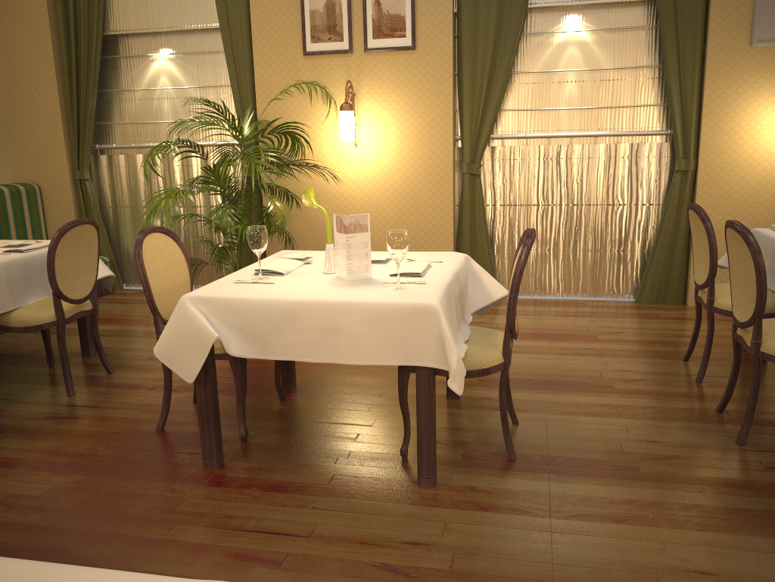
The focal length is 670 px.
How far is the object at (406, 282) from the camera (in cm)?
274.8
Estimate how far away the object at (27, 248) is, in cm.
393.6
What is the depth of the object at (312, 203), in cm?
299.6
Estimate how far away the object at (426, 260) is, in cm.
320.0
